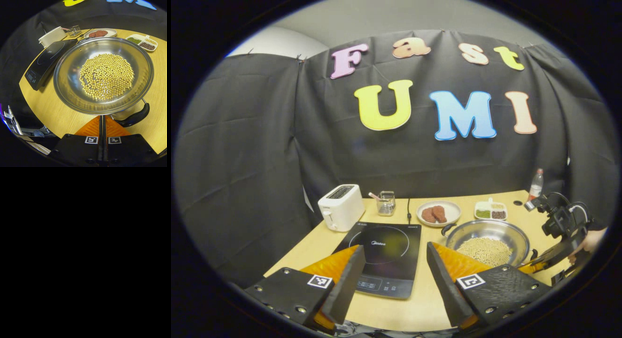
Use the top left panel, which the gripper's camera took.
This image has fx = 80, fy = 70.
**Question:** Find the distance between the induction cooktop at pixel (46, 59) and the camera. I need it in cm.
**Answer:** Approximately 34 cm.

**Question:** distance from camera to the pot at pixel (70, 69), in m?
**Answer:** Approximately 0.23 m.

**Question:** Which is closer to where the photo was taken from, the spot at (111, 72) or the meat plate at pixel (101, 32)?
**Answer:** The spot at (111, 72).

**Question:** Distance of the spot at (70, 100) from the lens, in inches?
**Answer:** Approximately 6 in.

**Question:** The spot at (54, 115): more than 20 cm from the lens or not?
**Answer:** Yes.

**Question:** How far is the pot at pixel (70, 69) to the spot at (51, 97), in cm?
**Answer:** Approximately 15 cm.

